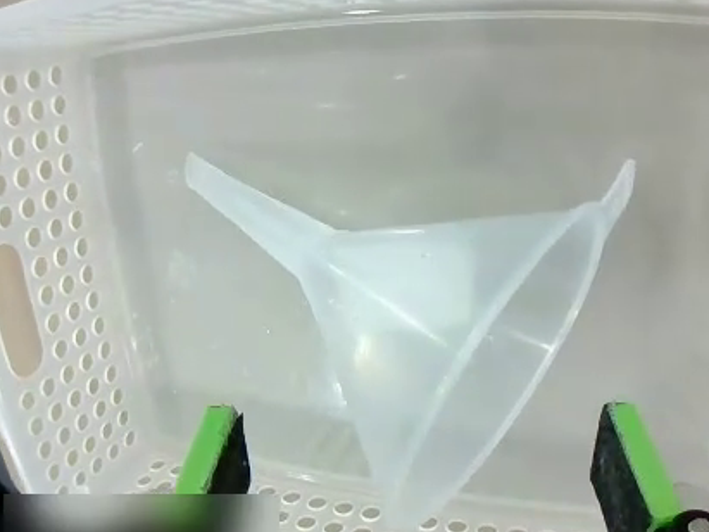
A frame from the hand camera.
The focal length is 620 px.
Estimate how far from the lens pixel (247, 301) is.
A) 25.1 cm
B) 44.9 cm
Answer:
A)
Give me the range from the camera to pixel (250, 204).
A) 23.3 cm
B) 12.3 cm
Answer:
A)
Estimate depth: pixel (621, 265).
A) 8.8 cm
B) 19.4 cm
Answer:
B)
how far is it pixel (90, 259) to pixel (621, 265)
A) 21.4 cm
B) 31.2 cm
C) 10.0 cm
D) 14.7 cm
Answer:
A)
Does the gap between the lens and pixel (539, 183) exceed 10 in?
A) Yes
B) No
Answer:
B)
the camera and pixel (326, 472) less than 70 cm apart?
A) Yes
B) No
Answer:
A)
